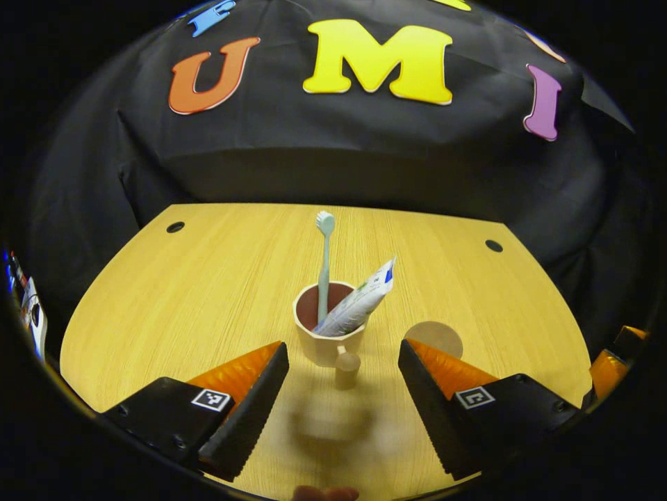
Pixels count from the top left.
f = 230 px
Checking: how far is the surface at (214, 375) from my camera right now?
about 89 mm
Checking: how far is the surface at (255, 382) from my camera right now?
about 90 mm
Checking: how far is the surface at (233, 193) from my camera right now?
about 538 mm
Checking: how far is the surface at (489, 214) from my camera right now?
about 521 mm
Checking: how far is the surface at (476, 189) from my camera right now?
about 480 mm
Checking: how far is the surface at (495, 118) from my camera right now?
about 338 mm
